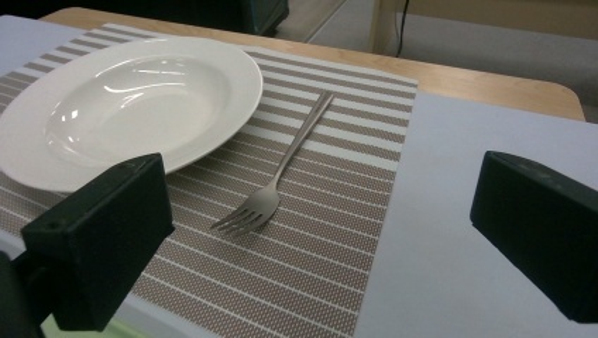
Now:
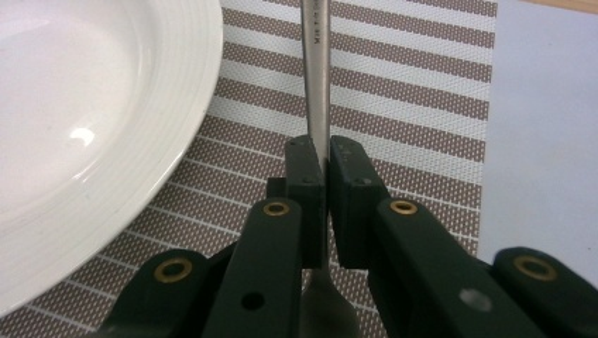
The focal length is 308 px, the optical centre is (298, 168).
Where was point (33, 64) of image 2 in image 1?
[162, 106]
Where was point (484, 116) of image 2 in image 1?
[402, 141]
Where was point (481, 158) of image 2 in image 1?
[397, 160]
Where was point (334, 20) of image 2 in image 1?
[323, 97]
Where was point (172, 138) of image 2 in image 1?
[232, 124]
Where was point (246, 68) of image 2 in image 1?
[274, 116]
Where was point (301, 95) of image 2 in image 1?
[298, 127]
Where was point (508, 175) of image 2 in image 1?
[412, 168]
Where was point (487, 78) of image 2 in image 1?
[405, 125]
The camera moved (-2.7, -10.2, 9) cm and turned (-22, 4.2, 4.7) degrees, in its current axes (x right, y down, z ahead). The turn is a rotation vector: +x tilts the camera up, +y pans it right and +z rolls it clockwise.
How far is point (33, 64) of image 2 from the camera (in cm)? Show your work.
Match in image 1: (162, 106)
Lens distortion: small
Without the rotation = (162, 106) rotated by (22, -4.2, -4.7) degrees = (97, -25)
Shift in y = -25 - 64 = -89 px
Pixels from centre = -25 - 168 = -193 px
Depth = (focal length * move down - pixels from centre * move ahead) / shift = (308 * (-10.2) - (-193) * 9) / (-89) = (-3141.6 - (-1737)) / (-89) = -1404.6 / (-89) = 15.8 cm
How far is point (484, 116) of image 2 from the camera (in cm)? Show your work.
Match in image 1: (402, 141)
Lens distortion: small
Without the rotation = (402, 141) rotated by (22, -4.2, -4.7) degrees = (380, 4)
Shift in y = 4 - 116 = -112 px
Pixels from centre = 4 - 168 = -164 px
Depth = (focal length * move down - pixels from centre * move ahead) / shift = (308 * (-10.2) - (-164) * 9) / (-112) = (-3141.6 - (-1476)) / (-112) = -1665.6 / (-112) = 14.9 cm
